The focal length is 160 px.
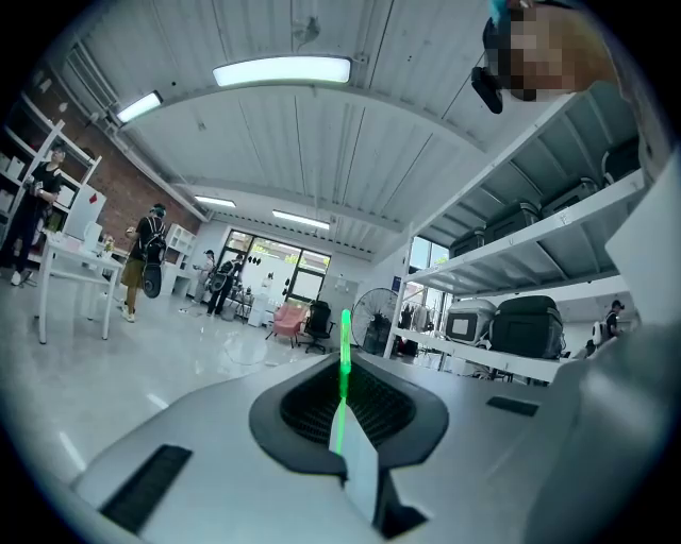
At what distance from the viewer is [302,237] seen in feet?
14.747

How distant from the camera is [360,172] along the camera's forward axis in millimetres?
2020

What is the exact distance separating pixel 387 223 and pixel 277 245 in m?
3.163

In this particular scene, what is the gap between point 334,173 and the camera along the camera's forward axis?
215.5cm

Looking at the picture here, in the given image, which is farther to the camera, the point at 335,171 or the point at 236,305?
the point at 236,305

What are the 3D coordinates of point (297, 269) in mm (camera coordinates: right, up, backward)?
(-1225, 87, -4463)

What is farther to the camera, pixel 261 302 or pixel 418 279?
pixel 261 302

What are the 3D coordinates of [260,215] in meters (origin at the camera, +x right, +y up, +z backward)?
(-2.179, 1.558, -3.960)

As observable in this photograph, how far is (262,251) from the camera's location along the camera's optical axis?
14.418ft

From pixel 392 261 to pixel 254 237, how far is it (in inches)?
163.71

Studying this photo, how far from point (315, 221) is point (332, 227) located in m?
0.908

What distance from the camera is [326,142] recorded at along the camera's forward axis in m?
1.658

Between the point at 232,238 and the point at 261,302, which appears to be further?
the point at 232,238

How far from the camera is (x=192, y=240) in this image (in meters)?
3.764

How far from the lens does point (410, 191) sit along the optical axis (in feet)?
6.863

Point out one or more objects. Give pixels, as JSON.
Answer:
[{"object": "thin green star stick", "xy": [343, 367]}]

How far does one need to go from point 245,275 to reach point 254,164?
120.95 inches

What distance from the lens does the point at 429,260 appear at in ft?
15.246
